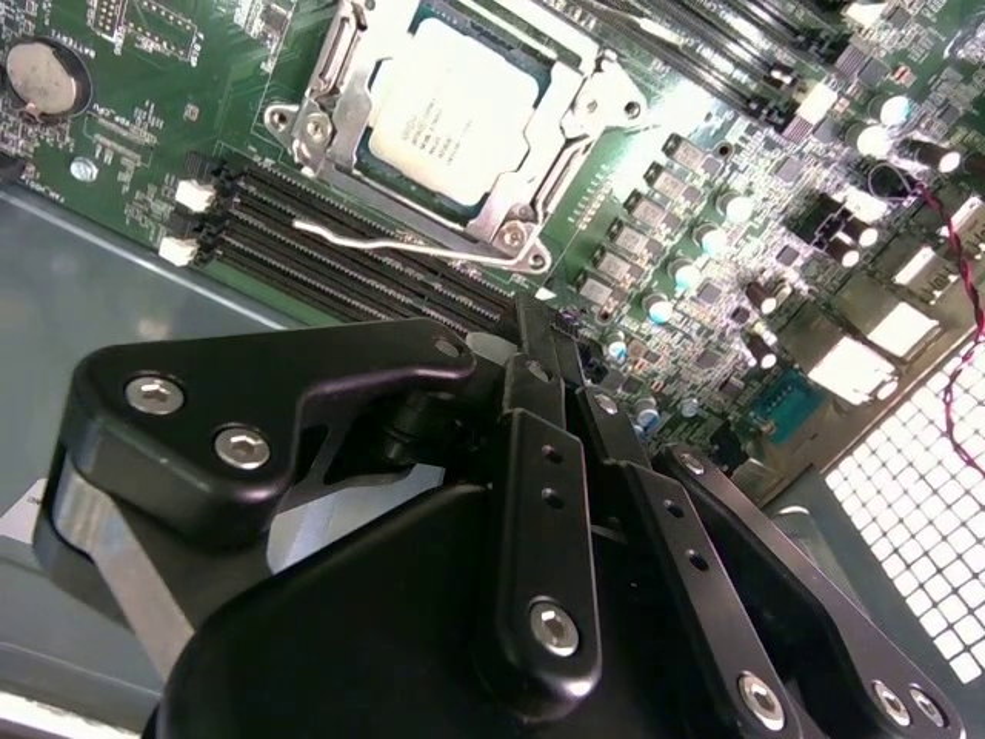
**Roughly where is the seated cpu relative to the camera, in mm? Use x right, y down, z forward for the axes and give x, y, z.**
[-11, -76, 179]

